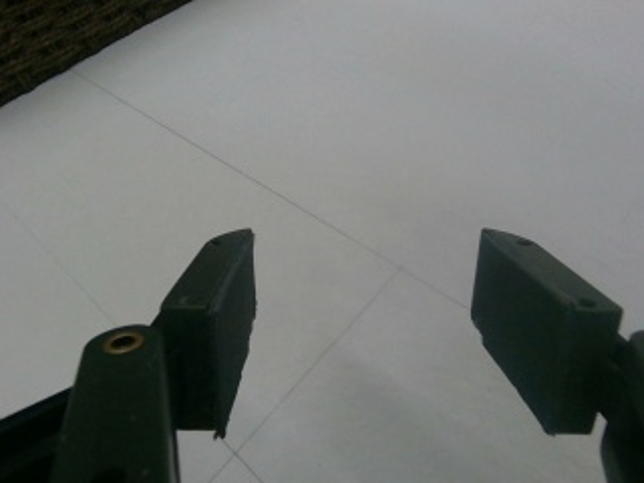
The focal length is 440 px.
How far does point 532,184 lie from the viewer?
0.653ft

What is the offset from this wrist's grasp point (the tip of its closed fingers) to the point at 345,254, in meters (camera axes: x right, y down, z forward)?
(0.000, -0.001, 0.076)

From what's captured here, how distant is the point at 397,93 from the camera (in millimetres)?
252

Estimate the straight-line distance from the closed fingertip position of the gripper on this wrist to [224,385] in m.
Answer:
0.05

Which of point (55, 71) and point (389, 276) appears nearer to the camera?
point (389, 276)

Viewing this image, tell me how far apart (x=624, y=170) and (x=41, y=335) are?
0.27m

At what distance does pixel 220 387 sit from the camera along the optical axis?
7.3 cm

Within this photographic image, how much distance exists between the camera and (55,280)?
19.9 centimetres

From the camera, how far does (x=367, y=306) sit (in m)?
0.17

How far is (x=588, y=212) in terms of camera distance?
18.6 centimetres

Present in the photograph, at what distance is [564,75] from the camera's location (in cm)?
24.4

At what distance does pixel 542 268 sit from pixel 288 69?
0.24 m

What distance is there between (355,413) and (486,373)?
0.155 feet

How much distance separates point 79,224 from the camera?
0.717 ft

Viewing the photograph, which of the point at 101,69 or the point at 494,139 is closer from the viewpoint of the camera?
the point at 494,139

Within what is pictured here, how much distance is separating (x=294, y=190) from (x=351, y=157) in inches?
1.35

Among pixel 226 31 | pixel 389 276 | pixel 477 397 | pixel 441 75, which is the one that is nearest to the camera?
pixel 477 397

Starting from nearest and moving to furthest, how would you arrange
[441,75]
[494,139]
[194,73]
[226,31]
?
[494,139]
[441,75]
[194,73]
[226,31]

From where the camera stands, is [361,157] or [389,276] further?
[361,157]

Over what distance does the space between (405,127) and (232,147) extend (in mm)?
94

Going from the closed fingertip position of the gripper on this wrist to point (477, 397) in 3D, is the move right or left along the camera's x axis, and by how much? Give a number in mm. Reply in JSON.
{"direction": "right", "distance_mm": 43}

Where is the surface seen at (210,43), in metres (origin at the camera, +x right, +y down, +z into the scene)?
(-0.080, -0.142, 0.312)

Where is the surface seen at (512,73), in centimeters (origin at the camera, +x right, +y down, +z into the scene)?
(11.0, -9.7, 25.0)

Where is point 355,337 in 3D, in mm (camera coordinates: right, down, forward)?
(13, 36, 165)

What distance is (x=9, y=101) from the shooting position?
0.963 feet

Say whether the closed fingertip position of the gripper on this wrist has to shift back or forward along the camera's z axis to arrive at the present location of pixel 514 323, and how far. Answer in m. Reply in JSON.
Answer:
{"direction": "back", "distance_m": 0.027}

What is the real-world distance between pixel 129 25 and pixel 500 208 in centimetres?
30.3
